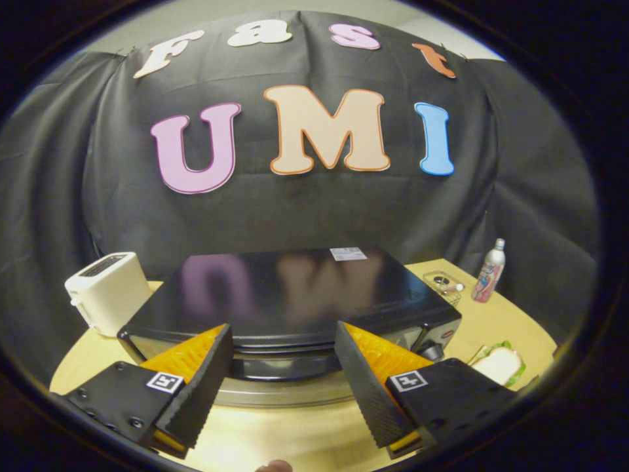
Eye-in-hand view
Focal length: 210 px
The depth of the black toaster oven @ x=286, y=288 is 218 millimetres.
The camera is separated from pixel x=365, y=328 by 156 millimetres.
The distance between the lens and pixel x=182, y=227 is 562 millimetres.
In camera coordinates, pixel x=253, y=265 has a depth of 272 millimetres.
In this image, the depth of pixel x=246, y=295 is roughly 201 millimetres.
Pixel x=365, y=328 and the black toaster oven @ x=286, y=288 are 97 millimetres apart.
